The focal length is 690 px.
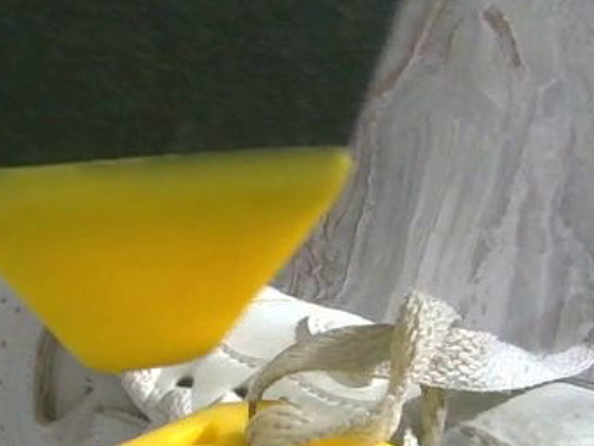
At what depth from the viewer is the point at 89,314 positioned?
0.067 m

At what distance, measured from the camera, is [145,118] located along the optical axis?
5.4 cm

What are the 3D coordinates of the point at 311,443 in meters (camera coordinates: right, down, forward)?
(0.001, 0.025, 0.080)

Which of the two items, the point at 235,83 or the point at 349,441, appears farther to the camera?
the point at 349,441

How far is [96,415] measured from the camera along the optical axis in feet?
0.504

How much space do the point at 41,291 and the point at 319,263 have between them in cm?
16.5

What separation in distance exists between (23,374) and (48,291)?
11.5cm

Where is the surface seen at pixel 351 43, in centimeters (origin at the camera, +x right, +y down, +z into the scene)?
(0.4, -1.5, 5.6)

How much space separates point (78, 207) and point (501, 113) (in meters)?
0.190

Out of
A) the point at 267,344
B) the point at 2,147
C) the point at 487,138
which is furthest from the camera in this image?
the point at 487,138

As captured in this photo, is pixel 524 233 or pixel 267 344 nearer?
pixel 267 344

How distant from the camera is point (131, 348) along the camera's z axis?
0.247 ft

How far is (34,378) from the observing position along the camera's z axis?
16.1 cm

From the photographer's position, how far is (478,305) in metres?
0.209

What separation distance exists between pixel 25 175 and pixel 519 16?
0.210 metres

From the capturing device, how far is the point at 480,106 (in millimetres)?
225

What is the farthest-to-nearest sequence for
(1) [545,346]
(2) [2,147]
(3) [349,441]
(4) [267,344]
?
(1) [545,346] → (4) [267,344] → (3) [349,441] → (2) [2,147]

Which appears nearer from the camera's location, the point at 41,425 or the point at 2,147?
the point at 2,147

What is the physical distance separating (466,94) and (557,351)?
84 millimetres

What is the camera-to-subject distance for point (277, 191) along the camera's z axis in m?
0.059

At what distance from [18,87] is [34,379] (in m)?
0.127

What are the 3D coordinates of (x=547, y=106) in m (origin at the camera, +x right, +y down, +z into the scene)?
(0.078, -0.036, 0.220)

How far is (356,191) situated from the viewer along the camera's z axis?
228 millimetres
